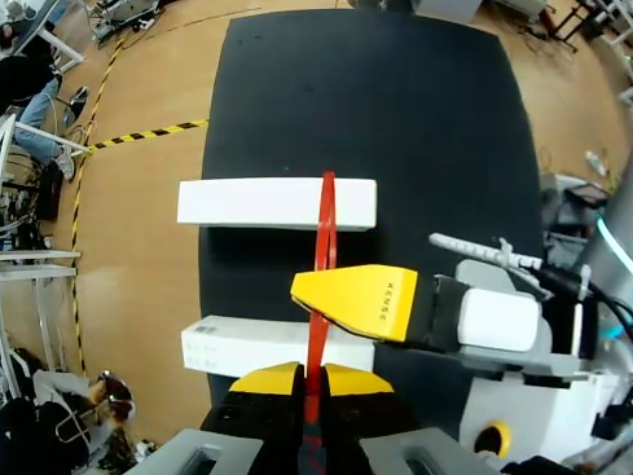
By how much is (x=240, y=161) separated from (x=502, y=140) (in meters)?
0.527

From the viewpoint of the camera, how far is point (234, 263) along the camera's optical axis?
1.528 feet

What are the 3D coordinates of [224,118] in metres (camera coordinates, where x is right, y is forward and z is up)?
(-0.178, 0.479, 0.234)

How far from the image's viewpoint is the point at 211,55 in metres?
1.321

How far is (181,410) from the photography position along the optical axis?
124.1 centimetres

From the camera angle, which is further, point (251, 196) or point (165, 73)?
point (165, 73)

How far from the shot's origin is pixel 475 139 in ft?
1.477

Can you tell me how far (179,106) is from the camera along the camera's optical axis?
4.310ft

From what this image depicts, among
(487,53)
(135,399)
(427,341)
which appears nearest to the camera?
(427,341)

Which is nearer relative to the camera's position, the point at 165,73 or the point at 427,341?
the point at 427,341

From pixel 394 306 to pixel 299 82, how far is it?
19.96 inches

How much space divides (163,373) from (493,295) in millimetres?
1682

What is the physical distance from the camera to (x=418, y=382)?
1.426 feet

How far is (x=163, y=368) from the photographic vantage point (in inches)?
49.43

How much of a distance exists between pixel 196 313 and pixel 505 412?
1.383 m

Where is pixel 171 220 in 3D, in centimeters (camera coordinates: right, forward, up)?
(-74.9, 127.9, 9.2)

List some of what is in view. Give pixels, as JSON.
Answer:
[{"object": "red tape", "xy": [328, 205]}]

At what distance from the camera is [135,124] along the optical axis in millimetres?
1334
